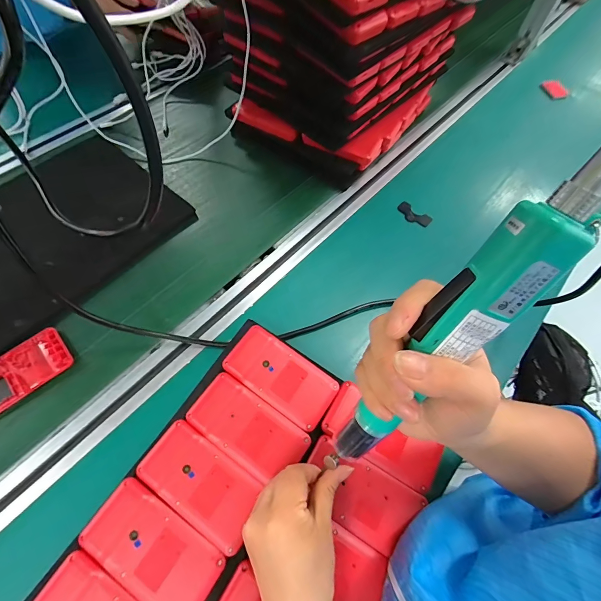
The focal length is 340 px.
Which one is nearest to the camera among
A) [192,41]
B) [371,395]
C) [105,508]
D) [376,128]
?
[371,395]

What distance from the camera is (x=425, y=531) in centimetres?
27.5

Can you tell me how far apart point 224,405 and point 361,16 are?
444 mm

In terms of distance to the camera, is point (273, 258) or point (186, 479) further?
point (273, 258)

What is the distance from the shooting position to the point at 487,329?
17.1 cm

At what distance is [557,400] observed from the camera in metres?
0.734

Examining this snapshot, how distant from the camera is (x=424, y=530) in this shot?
0.905 ft

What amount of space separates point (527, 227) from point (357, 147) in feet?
1.443

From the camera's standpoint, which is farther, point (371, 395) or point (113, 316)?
point (113, 316)

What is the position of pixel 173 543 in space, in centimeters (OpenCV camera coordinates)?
(-11.2, 21.4, 29.8)

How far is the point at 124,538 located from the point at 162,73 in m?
0.772

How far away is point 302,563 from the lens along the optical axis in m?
0.236

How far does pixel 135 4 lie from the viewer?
62.2cm

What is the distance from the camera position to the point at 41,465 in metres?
0.349

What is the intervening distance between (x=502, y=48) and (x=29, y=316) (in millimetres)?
1158

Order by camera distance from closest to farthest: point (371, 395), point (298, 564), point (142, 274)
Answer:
point (371, 395) → point (298, 564) → point (142, 274)

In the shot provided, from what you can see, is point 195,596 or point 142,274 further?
point 142,274

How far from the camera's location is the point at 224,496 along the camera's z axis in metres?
0.315

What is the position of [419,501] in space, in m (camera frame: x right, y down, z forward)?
(0.115, 0.194, 0.325)

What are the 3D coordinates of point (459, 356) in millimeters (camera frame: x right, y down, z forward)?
(86, 31, 183)

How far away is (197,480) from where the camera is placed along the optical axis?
31.9cm

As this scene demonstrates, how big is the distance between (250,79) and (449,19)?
33.3cm

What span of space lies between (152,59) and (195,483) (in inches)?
31.83
